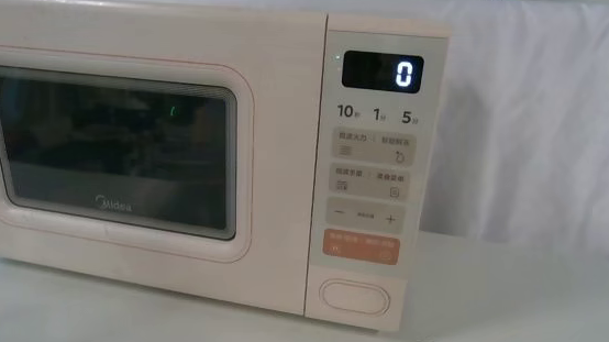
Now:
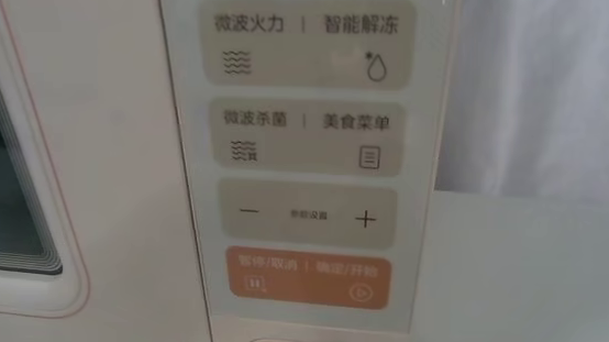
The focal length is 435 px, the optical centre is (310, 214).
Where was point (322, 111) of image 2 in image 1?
[377, 172]
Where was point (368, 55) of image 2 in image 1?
[397, 152]
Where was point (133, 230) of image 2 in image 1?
[281, 218]
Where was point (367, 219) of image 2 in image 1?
[391, 219]
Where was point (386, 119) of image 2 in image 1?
[402, 177]
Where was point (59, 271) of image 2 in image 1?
[232, 238]
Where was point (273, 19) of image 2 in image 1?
[362, 136]
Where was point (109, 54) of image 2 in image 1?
[292, 141]
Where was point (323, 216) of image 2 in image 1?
[372, 216]
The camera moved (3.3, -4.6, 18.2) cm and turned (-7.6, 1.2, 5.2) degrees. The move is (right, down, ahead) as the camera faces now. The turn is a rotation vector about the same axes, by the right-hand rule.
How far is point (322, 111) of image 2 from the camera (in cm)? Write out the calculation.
In image 1: (377, 172)
Lens distortion: small
Without the rotation = (377, 172) rotated by (7.6, -1.2, -5.2) degrees = (362, 107)
Shift in x = 362 - 322 = 40 px
Pixels from centre = 362 - 310 = 52 px
Depth = (focal length × move right - pixels from centre × move ahead) / shift = (435 × 3.3 - 52 × 18.2) / 40 = (1435.5 - 946.4) / 40 = 489.1 / 40 = 12.2 cm
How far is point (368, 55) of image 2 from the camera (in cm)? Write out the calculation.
In image 1: (397, 152)
Lens distortion: small
Without the rotation = (397, 152) rotated by (7.6, -1.2, -5.2) degrees = (381, 85)
Shift in y = 85 - 55 = 30 px
Pixels from centre = 85 - 214 = -129 px
Depth = (focal length × move down - pixels from centre × move ahead) / shift = (435 × (-4.6) - (-129) × 18.2) / 30 = (-2001 - (-2347.8)) / 30 = 346.8 / 30 = 11.6 cm
